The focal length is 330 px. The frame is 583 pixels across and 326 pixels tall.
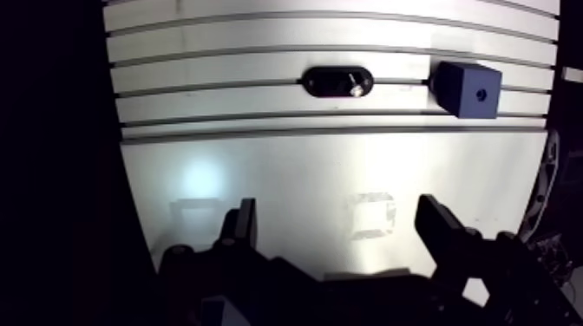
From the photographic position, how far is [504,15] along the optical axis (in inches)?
16.63

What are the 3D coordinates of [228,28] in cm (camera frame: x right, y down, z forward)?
(-7.1, -19.5, 43.9)

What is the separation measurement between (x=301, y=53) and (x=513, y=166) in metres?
0.462

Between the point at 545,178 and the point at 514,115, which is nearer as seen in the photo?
the point at 514,115

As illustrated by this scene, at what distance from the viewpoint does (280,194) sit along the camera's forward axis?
54.6cm

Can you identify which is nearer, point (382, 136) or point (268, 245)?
point (382, 136)

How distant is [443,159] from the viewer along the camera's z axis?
527mm

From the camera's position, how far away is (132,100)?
1.573 ft

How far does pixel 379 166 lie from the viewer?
529 millimetres

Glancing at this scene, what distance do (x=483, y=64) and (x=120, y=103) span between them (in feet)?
1.968

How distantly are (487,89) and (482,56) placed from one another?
96 millimetres

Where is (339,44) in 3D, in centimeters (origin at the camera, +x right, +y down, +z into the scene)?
(8.7, -17.5, 45.2)

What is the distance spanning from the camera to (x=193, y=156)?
511 mm

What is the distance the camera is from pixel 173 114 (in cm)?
49.2

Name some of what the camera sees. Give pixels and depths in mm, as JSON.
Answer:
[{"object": "slotted table", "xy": [260, 61], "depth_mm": 462}, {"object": "smooth metal plate", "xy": [286, 173], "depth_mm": 530}, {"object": "blue block", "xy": [467, 89], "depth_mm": 412}, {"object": "small metal bolt", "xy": [354, 85], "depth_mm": 464}, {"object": "black oval holder", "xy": [327, 81], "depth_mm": 462}]

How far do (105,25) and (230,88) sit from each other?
0.224 metres

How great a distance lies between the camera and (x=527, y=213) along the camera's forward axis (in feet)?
1.940

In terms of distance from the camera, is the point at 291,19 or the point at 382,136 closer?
the point at 291,19
